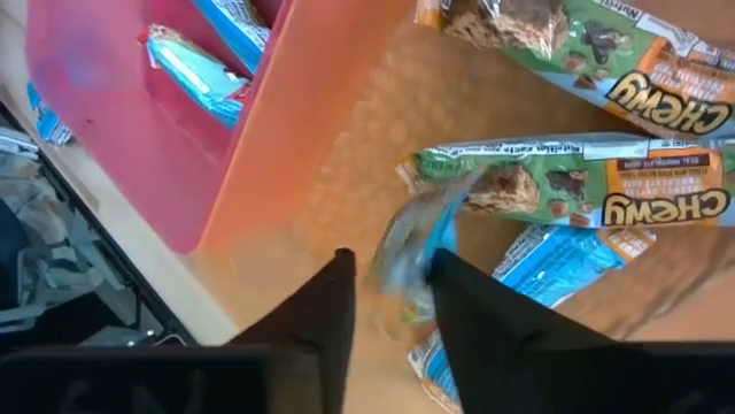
- I'm trying to tell which is farther from the camera, the spot at pixel column 294, row 315 or the spot at pixel column 51, row 194.
- the spot at pixel column 51, row 194
- does the spot at pixel column 287, row 321 sit further than 3.7 cm away from the lens
- yes
- Which is nearer to the camera, would you say: the spot at pixel column 260, row 179 or the spot at pixel column 49, row 186?
- the spot at pixel column 260, row 179
